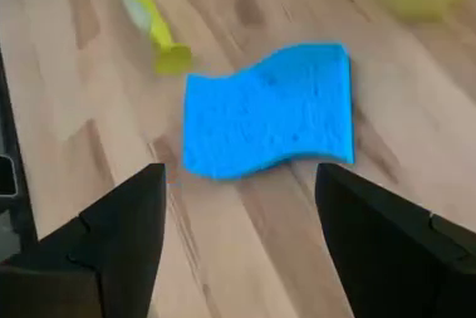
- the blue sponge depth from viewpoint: 24.5 cm
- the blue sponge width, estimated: 6.4 cm
